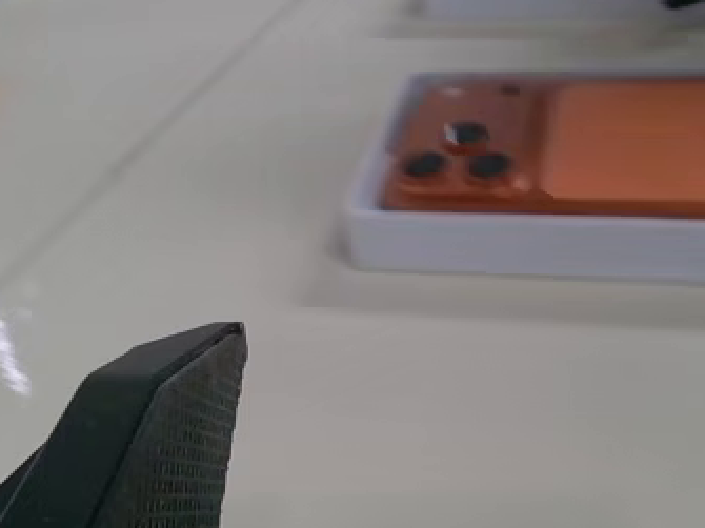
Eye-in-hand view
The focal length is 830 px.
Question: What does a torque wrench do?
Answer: It tightens a bolt or nut to a chosen torque.

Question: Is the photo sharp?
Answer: No, it is soft and blurry, especially around the box and the phone-like object.

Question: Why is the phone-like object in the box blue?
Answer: It's orange, not blue.

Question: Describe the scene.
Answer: An orange phone-like object with three dark round lenses lies in a shallow white box on a pale, glossy surface. Part of another white box shows at the top edge, and a dark gripper finger with a textured pad reaches in from the lower left.

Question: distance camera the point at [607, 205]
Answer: 22.4 centimeters

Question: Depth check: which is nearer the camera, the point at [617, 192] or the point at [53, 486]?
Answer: the point at [53, 486]

